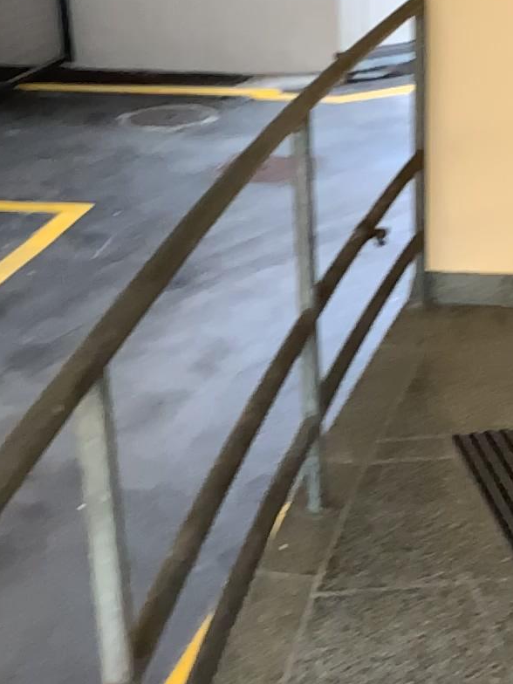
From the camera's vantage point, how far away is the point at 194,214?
6.68ft

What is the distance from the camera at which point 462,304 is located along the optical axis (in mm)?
4260

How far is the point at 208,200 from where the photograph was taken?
209cm

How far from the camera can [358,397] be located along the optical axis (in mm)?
3676

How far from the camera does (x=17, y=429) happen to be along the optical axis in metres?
1.35

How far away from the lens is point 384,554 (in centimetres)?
294

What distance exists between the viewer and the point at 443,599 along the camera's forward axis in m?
2.77

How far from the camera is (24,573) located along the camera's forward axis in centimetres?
470
